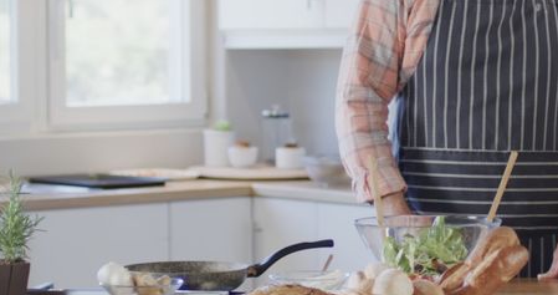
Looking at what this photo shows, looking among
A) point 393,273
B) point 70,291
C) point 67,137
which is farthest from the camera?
point 67,137

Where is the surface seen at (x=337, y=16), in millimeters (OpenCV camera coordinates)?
(199, -446, 5455)

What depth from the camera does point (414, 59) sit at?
2947mm

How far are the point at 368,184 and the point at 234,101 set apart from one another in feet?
10.4

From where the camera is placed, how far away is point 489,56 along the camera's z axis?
2907 millimetres

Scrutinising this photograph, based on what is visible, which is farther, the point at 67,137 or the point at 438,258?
the point at 67,137

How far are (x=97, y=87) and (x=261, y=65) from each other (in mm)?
658

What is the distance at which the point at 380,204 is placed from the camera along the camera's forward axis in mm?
2607

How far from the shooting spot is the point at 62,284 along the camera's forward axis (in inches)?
190

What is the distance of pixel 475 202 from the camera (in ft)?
9.48

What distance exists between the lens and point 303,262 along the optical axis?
5.09 meters

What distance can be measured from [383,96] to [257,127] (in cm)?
313

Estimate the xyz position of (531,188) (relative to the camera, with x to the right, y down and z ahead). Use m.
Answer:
(0.46, 0.07, 2.89)

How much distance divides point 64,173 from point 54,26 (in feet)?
1.69

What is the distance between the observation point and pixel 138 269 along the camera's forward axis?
247 centimetres

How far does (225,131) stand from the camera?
5.82 m

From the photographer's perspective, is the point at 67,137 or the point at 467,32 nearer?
the point at 467,32

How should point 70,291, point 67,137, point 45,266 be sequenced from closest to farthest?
point 70,291 < point 45,266 < point 67,137

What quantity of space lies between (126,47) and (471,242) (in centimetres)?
360

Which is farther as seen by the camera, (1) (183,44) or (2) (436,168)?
(1) (183,44)

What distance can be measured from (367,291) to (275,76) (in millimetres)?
4071

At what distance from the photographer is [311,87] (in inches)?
239

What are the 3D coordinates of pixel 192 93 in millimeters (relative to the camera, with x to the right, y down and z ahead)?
(-323, -199, 5983)
